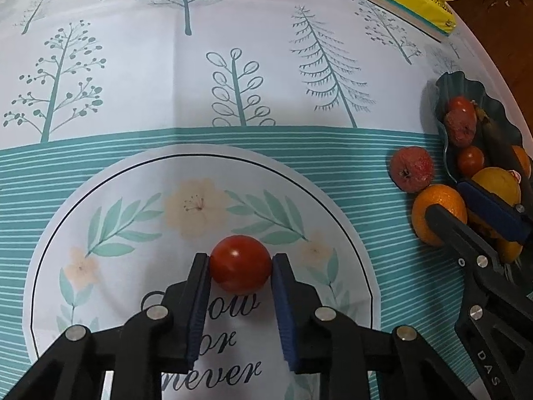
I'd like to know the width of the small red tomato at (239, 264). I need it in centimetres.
2.7 centimetres
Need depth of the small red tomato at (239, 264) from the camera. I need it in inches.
4.4 inches
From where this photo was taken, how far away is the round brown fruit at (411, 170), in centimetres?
14.4 centimetres
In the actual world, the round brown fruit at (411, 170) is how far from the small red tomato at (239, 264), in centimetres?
12.1 centimetres
